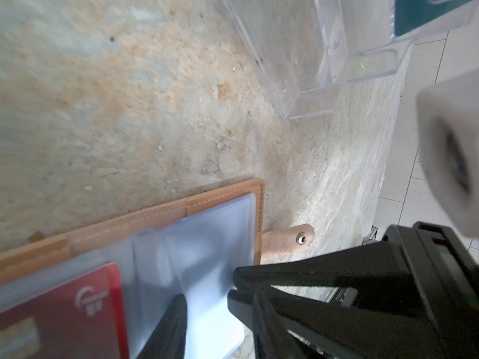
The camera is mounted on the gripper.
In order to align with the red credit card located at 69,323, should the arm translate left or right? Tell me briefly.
The red credit card located at 69,323 lies to the gripper's left.

